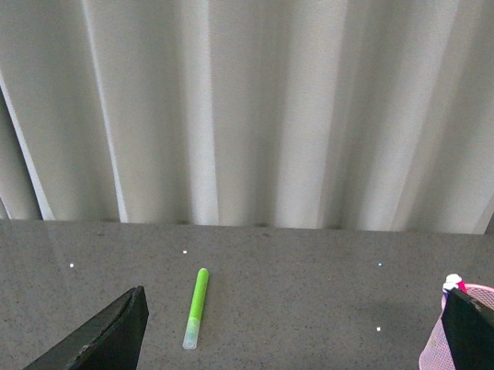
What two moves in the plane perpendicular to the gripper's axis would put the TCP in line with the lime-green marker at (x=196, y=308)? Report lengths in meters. 0.088 meters to the left and 0.259 meters down
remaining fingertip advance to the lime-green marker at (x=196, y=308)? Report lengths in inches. about 11.0 inches
